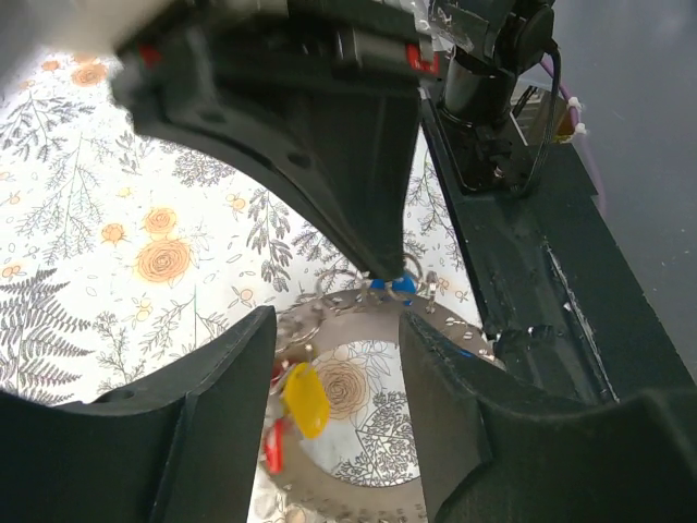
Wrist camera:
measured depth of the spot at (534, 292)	31.7 cm.
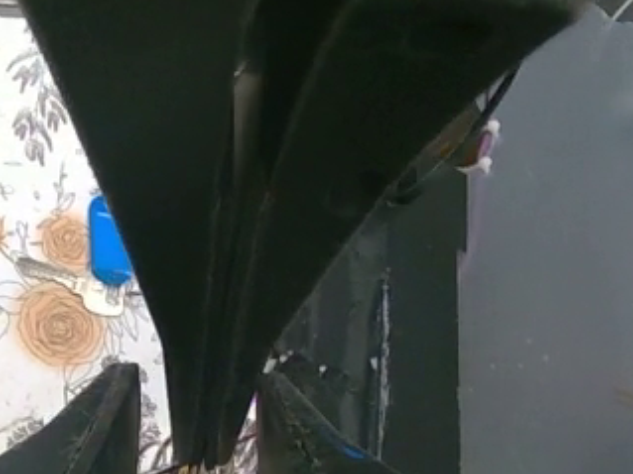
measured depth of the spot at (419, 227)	50.3 cm.
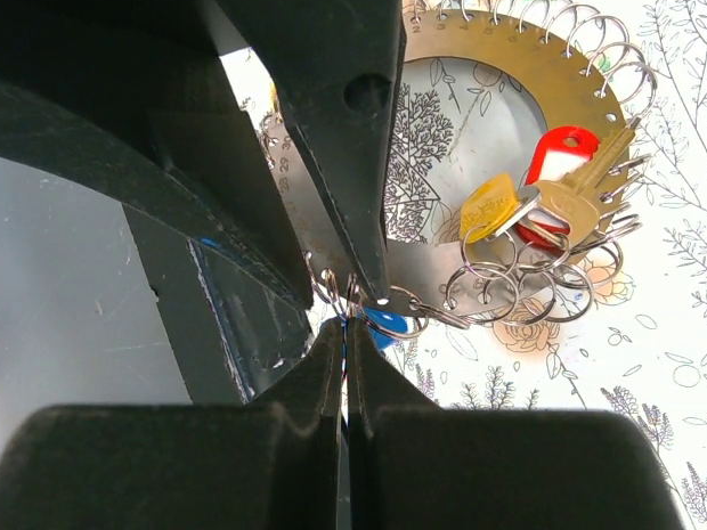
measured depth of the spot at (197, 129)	8.9 cm.
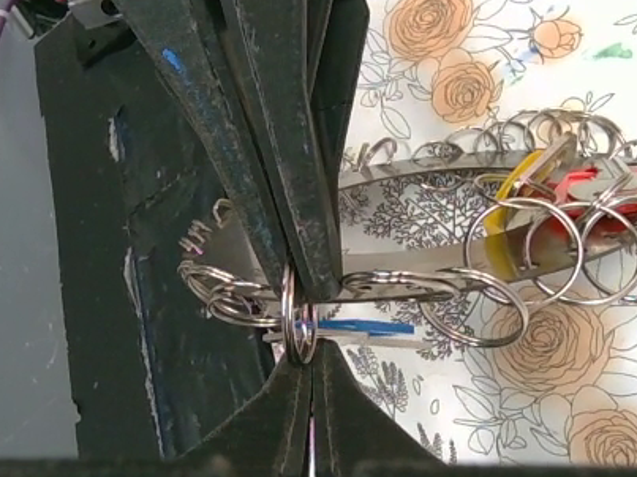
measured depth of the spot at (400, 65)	27.6 cm.
